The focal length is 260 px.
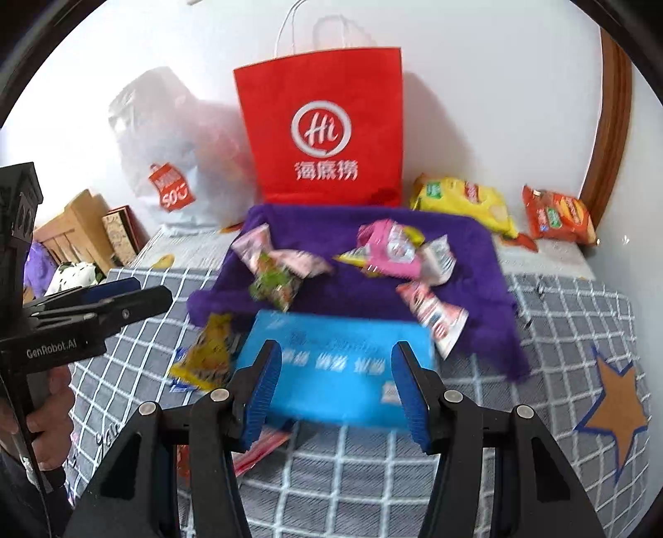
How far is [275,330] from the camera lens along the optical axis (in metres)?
0.208

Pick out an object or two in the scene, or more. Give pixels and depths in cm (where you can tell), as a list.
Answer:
- yellow chip bag (463,198): 37.1 cm
- orange chip bag (559,215)
- blue box (343,364): 18.2 cm
- brown star (613,401)
- purple cloth (352,289): 30.7 cm
- bed (559,331)

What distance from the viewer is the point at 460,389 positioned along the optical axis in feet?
0.694

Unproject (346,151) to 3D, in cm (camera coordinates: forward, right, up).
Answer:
(32.9, 1.3, 18.5)

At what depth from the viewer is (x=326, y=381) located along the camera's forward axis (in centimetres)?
17.5

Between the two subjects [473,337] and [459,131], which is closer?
[473,337]

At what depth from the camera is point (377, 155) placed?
324 mm

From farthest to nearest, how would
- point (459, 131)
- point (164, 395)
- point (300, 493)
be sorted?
1. point (459, 131)
2. point (164, 395)
3. point (300, 493)

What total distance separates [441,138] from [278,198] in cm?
31.5

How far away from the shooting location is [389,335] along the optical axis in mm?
196

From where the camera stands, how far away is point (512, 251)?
1.103ft

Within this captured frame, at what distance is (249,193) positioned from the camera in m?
0.417

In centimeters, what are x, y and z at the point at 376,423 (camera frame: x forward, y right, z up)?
(15.5, 2.7, -9.8)

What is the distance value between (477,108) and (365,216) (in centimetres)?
30.1

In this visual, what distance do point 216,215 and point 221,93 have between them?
0.251m

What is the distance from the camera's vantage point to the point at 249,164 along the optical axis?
1.333ft

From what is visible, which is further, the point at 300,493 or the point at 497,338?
the point at 497,338

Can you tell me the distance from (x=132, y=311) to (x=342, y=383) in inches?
5.85
